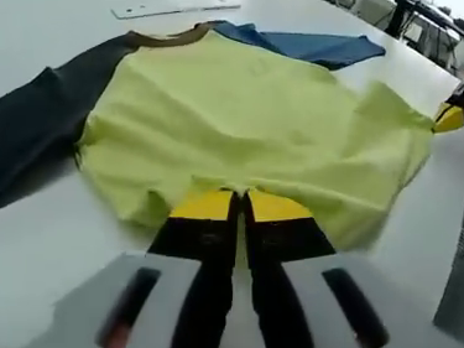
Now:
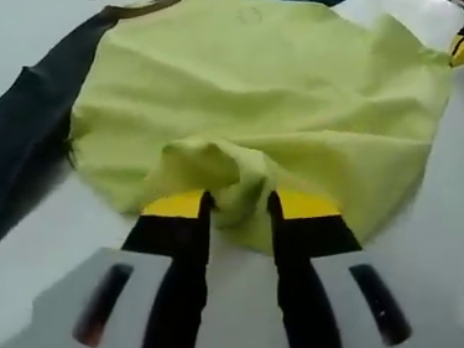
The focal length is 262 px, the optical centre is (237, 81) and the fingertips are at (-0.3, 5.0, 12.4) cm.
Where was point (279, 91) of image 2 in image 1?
[267, 141]
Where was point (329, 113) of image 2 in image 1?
[307, 168]
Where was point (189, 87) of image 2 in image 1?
[192, 123]
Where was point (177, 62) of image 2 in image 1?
[185, 100]
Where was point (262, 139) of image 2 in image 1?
[246, 180]
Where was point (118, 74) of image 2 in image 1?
[131, 97]
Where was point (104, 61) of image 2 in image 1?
[121, 82]
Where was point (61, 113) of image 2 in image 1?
[76, 118]
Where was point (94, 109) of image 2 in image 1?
[106, 123]
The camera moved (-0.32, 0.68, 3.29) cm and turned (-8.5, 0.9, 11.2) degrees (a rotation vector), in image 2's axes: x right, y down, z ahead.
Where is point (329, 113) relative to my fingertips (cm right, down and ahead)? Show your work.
Same point in image 1: (307, 168)
Lens distortion: small
Corrected for the turn = (307, 168) rotated by (8.5, -0.9, -11.2) degrees = (312, 112)
Shift in x = 312 − 329 = -17 px
Pixels from centre = 312 − 237 = 75 px
Depth = (focal length × move right − pixels from centre × move ahead) / shift = (262 × (-0.32) − 75 × 3.29) / (-17) = (-83.84 − 246.75) / (-17) = -330.59 / (-17) = 19.4 cm
Right of the camera ≈ 7.2 cm
Down from the camera ≈ 2.5 cm
From the fingertips = (right, down, depth) − fingertips = (7.2, 2.5, 19.4) − (-0.3, 5.0, 12.4) = (7.5, -2.5, 7.0) cm
Between the fingers? no
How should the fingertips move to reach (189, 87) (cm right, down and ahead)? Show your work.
Same point in image 1: (192, 123)
Lens distortion: small
Corrected for the turn = (192, 123) rotated by (8.5, -0.9, -11.2) degrees = (194, 92)
Shift in x = 194 − 189 = 5 px, too small to triangulate
Depth by eye ≈ 20.1 cm
Right of the camera = (x − centre x) × depth / focal length = (189 − 237) × 20.1 / 262 = -3.7 cm
Down from the camera = (y − centre y) × depth / focal length = (87 − 81) × 20.1 / 262 = 0.5 cm
From the fingertips = (right, down, depth) − fingertips = (-3.7, 0.5, 20.1) − (-0.3, 5.0, 12.4) = (-3.4, -4.5, 7.7) cm
Between the fingers? no
